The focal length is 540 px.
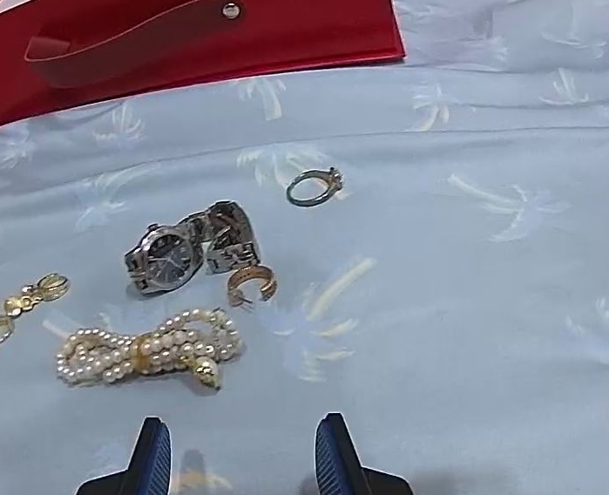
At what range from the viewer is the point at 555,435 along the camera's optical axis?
0.134m

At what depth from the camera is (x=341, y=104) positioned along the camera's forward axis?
0.942 feet

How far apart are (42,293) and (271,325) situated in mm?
103

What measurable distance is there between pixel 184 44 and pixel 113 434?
24.5 cm

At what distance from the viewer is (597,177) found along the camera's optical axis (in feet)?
0.708

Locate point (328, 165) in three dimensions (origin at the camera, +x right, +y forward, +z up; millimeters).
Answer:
(11, 242, 37)

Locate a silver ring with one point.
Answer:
[314, 187]

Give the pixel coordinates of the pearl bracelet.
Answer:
(152, 357)

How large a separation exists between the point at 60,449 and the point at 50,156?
0.210 m

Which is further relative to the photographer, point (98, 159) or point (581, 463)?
point (98, 159)

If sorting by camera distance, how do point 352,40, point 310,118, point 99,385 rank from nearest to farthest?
point 99,385, point 310,118, point 352,40

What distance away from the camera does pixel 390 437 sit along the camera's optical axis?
14.2cm

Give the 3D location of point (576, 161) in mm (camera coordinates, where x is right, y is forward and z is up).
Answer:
(125, 225, 41)

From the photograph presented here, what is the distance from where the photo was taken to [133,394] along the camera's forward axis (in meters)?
0.164

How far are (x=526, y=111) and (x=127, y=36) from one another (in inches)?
8.78

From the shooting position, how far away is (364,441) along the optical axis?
0.142m

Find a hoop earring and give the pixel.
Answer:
(253, 285)

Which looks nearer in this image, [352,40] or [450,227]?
[450,227]

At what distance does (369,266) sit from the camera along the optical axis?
0.637ft

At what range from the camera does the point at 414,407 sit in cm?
14.8
